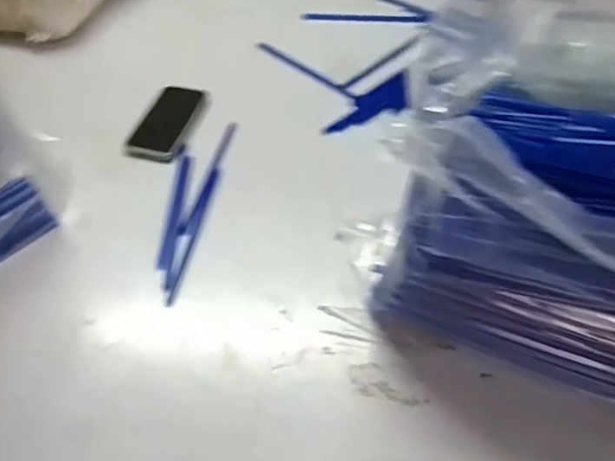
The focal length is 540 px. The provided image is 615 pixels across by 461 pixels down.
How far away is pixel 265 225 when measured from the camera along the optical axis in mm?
644

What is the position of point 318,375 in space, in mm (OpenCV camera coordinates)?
(6, 136, 526)

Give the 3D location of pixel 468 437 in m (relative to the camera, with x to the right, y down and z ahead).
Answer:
(0.129, 0.175, 0.511)

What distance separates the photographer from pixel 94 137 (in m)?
0.699

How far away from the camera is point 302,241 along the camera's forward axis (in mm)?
641

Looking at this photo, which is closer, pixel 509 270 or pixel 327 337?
pixel 509 270

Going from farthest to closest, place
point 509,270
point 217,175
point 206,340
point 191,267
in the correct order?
1. point 217,175
2. point 191,267
3. point 206,340
4. point 509,270

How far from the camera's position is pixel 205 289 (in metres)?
0.582

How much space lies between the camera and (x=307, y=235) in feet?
2.115

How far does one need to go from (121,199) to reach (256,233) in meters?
0.184

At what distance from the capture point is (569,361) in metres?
0.536

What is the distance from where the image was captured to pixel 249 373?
0.517 m

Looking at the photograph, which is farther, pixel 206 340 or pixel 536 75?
pixel 536 75

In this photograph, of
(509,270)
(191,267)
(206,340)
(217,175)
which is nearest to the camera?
(509,270)

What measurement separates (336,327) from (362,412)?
0.275ft

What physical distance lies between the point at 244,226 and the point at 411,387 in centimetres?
24.5

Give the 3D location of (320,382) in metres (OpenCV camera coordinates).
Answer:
(0.007, 0.141, 0.522)

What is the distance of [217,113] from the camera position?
2.565 feet

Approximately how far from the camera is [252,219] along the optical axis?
644mm

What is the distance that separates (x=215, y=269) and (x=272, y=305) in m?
0.077

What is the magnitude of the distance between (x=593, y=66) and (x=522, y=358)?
0.300 metres

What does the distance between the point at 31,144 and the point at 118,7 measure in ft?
1.507

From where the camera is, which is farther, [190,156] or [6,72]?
[190,156]
